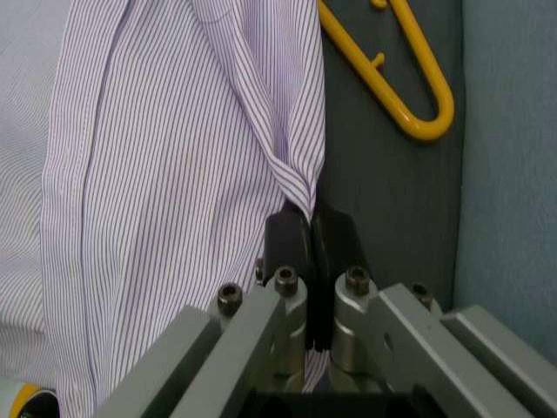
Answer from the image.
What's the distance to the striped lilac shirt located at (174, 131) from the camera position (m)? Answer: about 0.159 metres
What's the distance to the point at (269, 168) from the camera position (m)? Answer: about 0.149 metres
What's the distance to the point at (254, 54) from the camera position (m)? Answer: about 0.155 metres
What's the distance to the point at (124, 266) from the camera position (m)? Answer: about 0.148 metres
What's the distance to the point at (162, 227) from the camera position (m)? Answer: about 0.153 metres
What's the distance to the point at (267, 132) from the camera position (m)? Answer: about 0.139 metres
